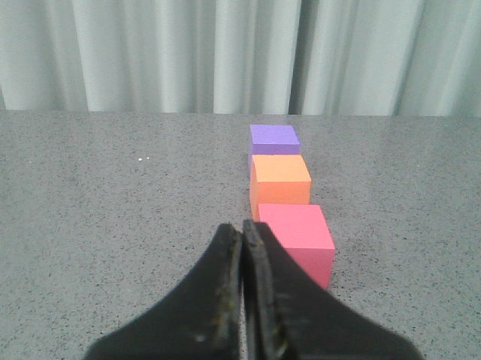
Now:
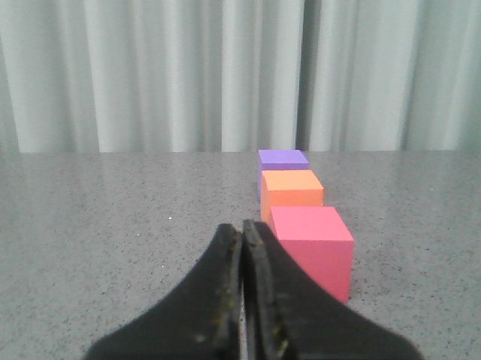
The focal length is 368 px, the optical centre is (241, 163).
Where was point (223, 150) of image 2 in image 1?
[215, 111]
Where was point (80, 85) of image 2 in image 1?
[63, 39]
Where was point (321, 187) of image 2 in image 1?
[309, 178]
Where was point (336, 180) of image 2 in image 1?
[326, 152]
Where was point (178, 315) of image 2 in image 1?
on the gripper
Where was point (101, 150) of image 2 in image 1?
[90, 109]
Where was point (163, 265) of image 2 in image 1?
[154, 254]
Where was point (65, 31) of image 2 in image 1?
out of view
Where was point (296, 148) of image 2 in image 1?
[289, 112]
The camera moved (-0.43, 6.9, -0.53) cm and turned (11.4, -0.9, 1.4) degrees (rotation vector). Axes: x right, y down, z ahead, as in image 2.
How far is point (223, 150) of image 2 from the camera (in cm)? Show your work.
Match in image 1: (215, 111)
Lens distortion: small
Corrected for the turn = (215, 111) rotated by (-11.4, 0.9, -1.4) degrees = (221, 185)
Parallax in y = 185 − 150 = 35 px
Pixels from centre = 185 − 163 = 22 px
Depth = (focal length × move down − pixels from centre × move ahead) / parallax = (368 × 6.9 − 22 × (-0.53)) / 35 = (2539.2 − (-11.66)) / 35 = 2550.86 / 35 = 72.9 cm
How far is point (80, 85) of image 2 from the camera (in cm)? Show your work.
Match in image 1: (63, 39)
Lens distortion: small
Corrected for the turn = (63, 39) rotated by (-11.4, 0.9, -1.4) degrees = (76, 121)
Parallax in y = 121 − 85 = 36 px
Pixels from centre = 121 − 163 = -42 px
Depth = (focal length × move down − pixels from centre × move ahead) / parallax = (368 × 6.9 − (-42) × (-0.53)) / 36 = (2539.2 − 22.26) / 36 = 2516.94 / 36 = 69.9 cm
